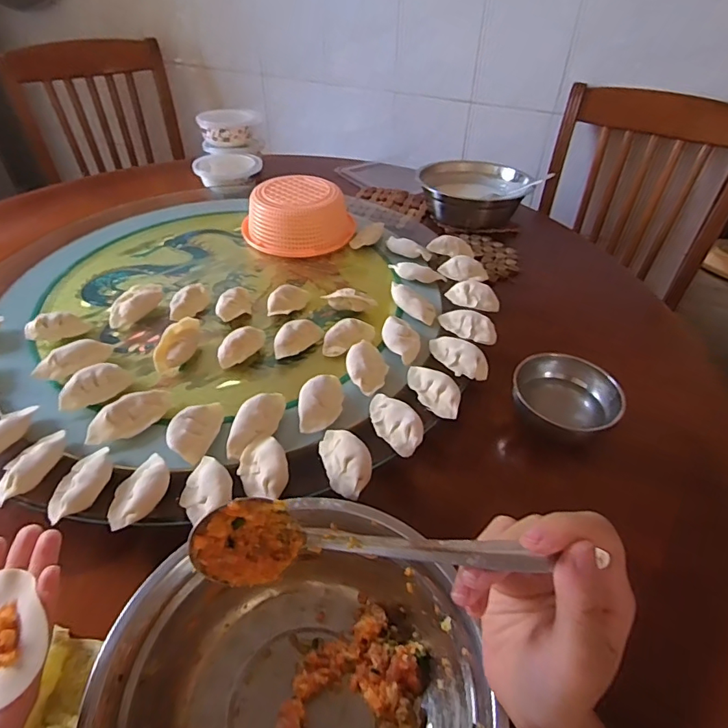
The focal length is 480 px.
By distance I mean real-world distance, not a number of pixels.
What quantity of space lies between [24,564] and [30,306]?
44.2cm

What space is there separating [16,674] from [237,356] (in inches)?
12.70

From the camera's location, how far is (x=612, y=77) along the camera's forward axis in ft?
3.422

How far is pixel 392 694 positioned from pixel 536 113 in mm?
1224

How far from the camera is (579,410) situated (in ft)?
1.708

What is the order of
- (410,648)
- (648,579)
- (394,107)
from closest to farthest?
(410,648) → (648,579) → (394,107)

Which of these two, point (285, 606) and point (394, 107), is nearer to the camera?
point (285, 606)

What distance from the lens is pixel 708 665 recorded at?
40.3cm

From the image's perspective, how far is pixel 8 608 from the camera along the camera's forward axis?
0.880 feet

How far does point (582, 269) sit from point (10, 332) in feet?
3.479

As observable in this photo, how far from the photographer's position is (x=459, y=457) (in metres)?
0.539

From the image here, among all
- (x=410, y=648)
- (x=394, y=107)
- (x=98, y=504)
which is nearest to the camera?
(x=410, y=648)

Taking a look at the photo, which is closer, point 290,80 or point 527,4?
point 527,4

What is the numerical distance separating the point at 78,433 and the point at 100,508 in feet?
0.318

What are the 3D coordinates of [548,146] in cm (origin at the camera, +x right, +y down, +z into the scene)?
(44.2, -52.0, 115.7)

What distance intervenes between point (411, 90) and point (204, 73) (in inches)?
24.98

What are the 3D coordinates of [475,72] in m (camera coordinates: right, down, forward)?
(0.268, -0.703, 1.165)

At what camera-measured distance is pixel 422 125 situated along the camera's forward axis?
128.6 cm

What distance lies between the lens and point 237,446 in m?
0.440

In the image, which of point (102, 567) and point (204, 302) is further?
point (204, 302)

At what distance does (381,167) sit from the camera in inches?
41.37

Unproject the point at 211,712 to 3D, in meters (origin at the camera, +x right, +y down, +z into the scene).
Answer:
(-0.105, 0.241, 0.334)

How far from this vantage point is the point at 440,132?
1272mm
